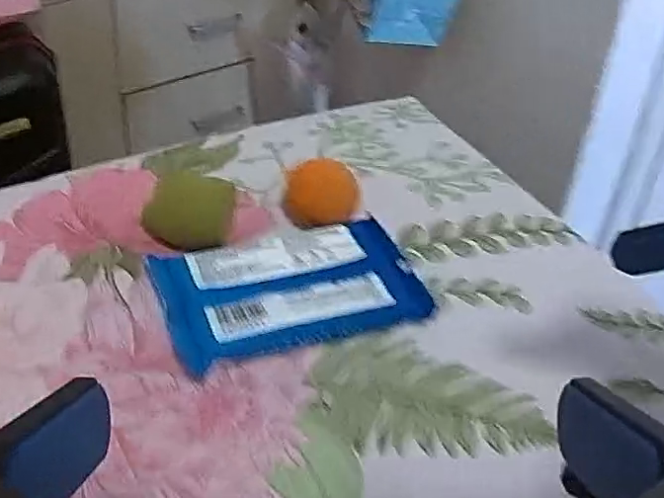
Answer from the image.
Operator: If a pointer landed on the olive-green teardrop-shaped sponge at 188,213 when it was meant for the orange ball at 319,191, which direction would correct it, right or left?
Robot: Right.
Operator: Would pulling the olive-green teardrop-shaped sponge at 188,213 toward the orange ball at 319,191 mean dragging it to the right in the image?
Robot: Yes.
